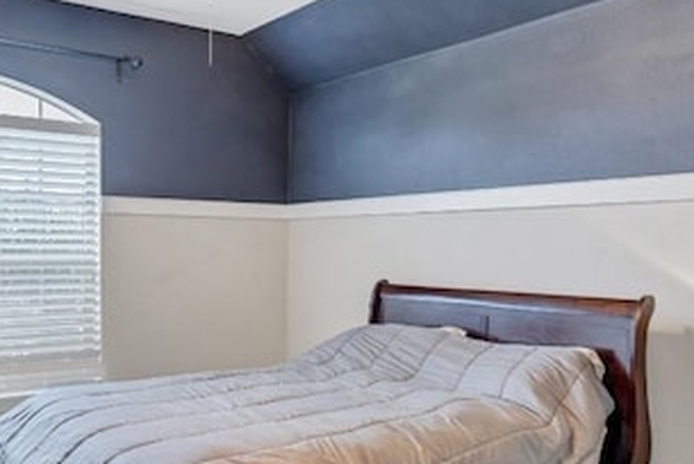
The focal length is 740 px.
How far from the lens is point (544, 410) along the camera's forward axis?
2774mm

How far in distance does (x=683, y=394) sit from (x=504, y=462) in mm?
997

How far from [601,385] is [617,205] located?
32.5 inches

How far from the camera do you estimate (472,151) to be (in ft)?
13.4

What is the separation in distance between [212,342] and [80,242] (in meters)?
1.14

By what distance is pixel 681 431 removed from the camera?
309 cm

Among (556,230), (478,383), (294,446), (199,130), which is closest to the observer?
(294,446)

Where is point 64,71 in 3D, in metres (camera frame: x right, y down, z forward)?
(-1.68, -0.95, 4.30)

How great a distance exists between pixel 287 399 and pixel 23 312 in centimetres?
203

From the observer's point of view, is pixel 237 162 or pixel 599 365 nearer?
pixel 599 365

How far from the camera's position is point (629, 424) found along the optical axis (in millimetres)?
2993

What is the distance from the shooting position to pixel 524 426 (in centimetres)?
269

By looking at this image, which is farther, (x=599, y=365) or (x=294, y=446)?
(x=599, y=365)

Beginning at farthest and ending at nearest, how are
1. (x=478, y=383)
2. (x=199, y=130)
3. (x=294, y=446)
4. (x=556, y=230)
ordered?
(x=199, y=130)
(x=556, y=230)
(x=478, y=383)
(x=294, y=446)

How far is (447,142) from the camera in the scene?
13.9 ft

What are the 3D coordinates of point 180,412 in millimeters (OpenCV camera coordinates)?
(-608, 659, 2622)

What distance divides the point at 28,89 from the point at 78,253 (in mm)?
993

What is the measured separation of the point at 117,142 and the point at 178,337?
4.31ft

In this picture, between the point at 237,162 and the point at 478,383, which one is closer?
the point at 478,383

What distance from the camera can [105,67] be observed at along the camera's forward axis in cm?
447

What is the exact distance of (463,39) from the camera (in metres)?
4.14

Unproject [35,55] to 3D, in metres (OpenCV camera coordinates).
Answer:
(-1.81, -1.02, 4.19)

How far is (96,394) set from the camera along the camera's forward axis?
2846 millimetres
